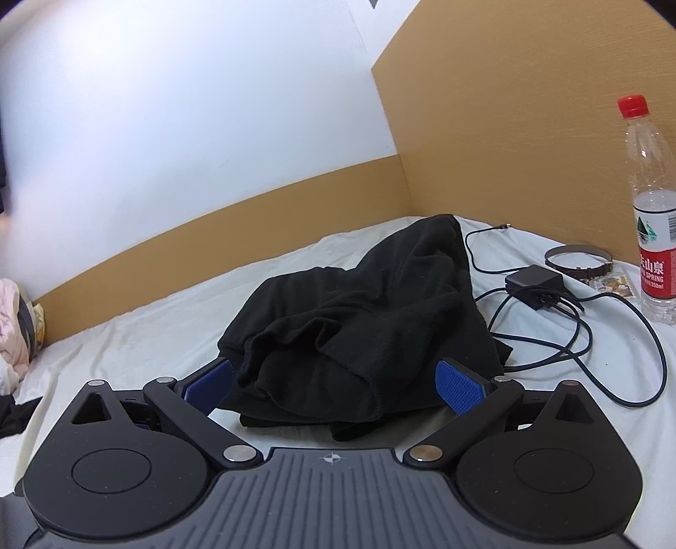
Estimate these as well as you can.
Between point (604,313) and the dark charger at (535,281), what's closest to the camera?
point (604,313)
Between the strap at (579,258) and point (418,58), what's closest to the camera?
the strap at (579,258)
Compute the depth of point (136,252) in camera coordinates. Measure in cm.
91.9 cm
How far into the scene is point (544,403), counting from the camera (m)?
0.072 m
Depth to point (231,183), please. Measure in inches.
36.0 in
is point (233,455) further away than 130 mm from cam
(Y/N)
N
